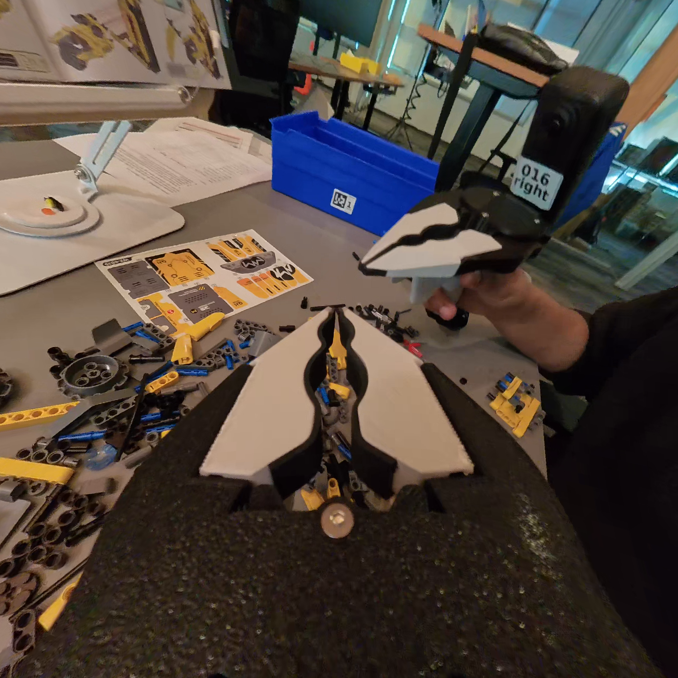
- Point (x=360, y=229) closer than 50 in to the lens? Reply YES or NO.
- YES
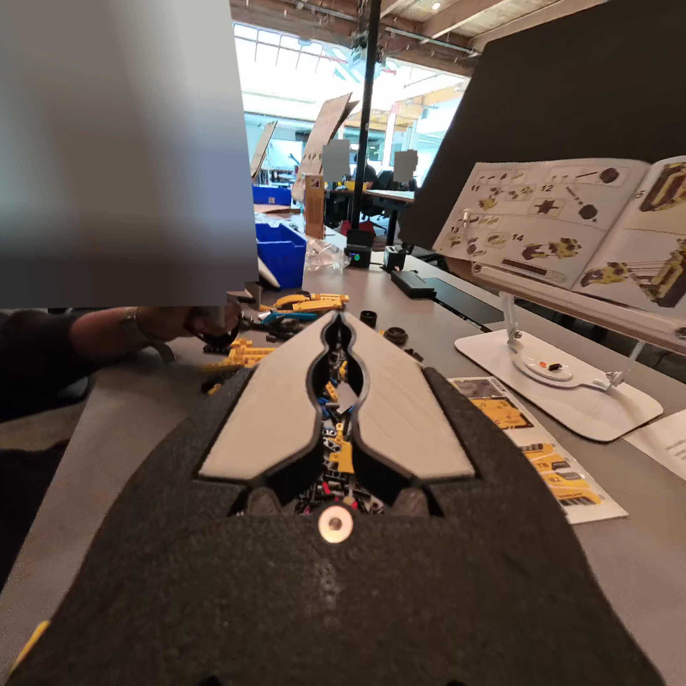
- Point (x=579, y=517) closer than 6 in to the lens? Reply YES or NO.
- NO
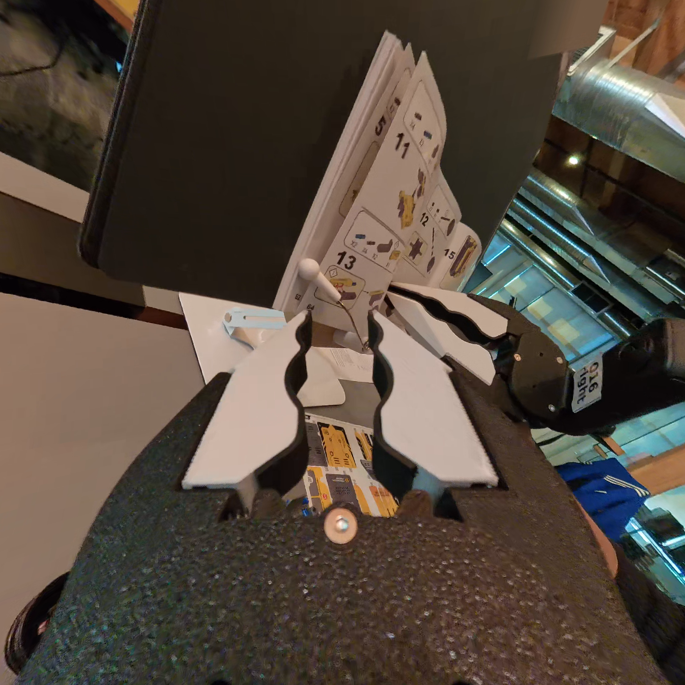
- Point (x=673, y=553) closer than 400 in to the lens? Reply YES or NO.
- YES
